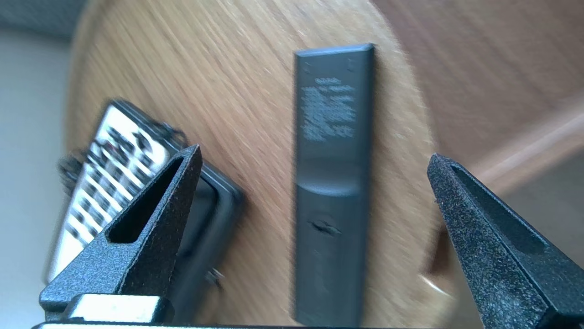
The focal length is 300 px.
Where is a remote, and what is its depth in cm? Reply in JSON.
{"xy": [331, 183], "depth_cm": 18.1}
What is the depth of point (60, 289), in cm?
6.6
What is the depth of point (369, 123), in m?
0.177
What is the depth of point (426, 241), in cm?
18.0
